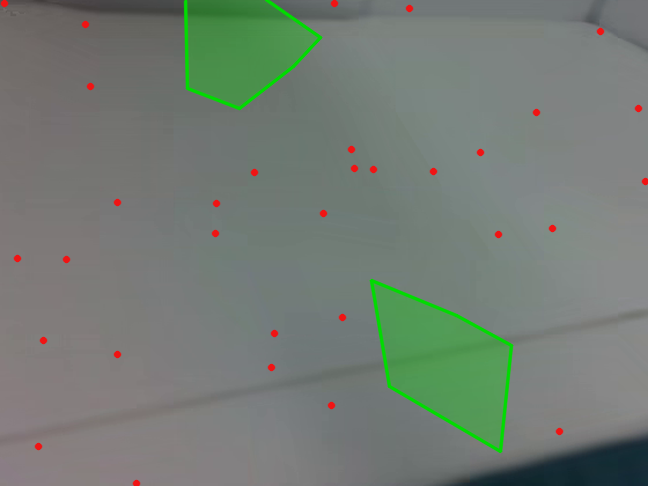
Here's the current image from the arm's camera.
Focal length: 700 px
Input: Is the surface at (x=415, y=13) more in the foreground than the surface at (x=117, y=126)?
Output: no
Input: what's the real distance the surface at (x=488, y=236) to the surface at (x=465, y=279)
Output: Approximately 0.064 m.
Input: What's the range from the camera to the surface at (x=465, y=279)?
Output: 0.468 m or so.
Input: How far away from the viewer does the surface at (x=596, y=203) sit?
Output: I'd estimate 0.594 m.
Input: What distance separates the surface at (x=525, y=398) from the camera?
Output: Looks like 0.385 m.
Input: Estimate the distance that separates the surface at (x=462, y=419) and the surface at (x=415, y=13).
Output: That's roughly 0.708 m.
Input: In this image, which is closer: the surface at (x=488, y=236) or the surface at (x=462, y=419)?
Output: The surface at (x=462, y=419) is closest.
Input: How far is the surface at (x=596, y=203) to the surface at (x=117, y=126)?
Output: 0.397 m
